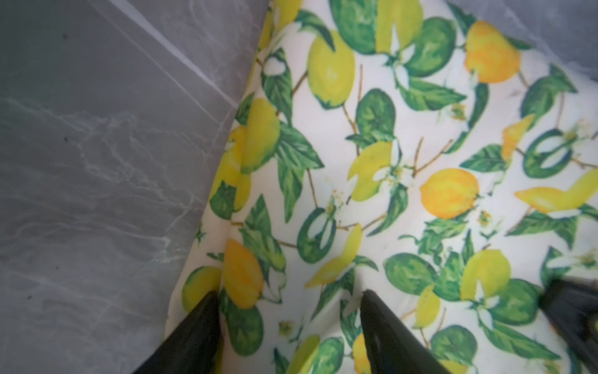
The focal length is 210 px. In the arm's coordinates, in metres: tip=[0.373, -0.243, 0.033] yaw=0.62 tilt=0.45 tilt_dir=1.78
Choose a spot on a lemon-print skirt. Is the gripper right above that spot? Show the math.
Lemon-print skirt: pixel (405, 178)
Going straight down, the gripper lands at: (292, 302)
Error right in the image ~ 0.045 m
Error up in the image ~ 0.053 m
Image right, in the arm's axes = (cos(yaw), sin(yaw)) = (cos(0.62), sin(0.62)) = (0.814, 0.581)
Image up, in the arm's axes = (-sin(yaw), cos(yaw)) = (-0.581, 0.814)
Move = error right * image right + error up * image up = 0.045 * (0.814, 0.581) + 0.053 * (-0.581, 0.814) = (0.006, 0.069) m
Goal = tip + move = (0.373, -0.243) + (0.006, 0.069) = (0.379, -0.174) m
Distance to move = sqrt(0.006**2 + 0.069**2) = 0.069 m
Lined up (within 0.02 m)? 0.069 >= 0.02, so no
